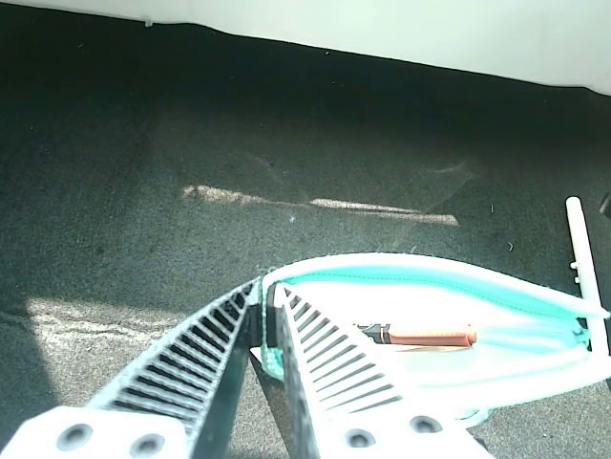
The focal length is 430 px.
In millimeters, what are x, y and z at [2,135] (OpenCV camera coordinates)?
(-238, -75, 338)

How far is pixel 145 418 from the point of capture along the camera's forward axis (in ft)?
0.25

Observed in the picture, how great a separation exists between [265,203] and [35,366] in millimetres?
190

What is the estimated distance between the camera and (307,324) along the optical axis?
122 mm

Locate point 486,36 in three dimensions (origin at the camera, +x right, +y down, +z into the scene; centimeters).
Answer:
(14.8, -16.0, 35.6)

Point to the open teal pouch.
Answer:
[535,367]

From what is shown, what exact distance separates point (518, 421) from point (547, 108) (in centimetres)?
25.0

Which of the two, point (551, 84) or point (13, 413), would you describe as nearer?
point (13, 413)

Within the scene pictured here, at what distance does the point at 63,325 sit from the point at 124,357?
48mm

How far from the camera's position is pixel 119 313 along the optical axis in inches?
11.75

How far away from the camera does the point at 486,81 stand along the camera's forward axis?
37.1cm

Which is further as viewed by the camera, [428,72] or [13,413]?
[428,72]

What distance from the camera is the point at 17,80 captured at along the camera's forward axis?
354 mm

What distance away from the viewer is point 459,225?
12.96 inches

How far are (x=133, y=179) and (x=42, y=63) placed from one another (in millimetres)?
136

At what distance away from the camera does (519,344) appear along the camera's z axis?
0.597ft

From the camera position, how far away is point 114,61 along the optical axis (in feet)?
1.19
